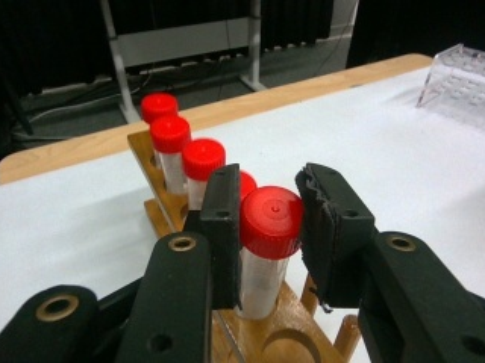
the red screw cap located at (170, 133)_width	2 centimeters
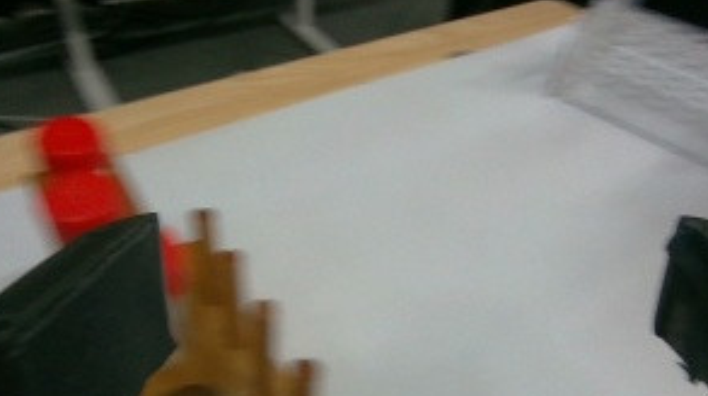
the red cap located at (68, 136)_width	2 centimeters
